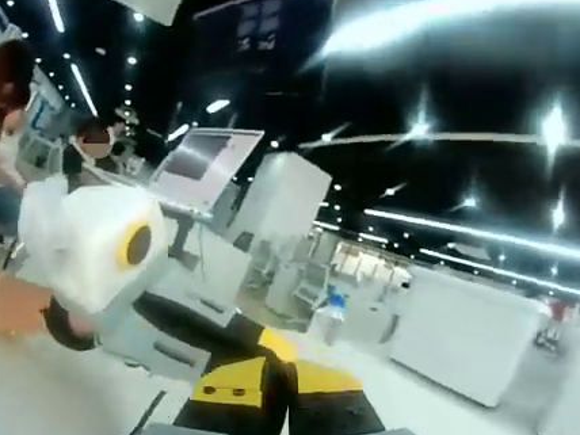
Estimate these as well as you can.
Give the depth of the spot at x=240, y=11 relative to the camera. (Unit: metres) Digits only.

0.71

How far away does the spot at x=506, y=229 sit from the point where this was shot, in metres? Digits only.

3.88

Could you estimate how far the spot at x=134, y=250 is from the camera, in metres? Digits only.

0.14

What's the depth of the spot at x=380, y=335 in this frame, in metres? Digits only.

2.53

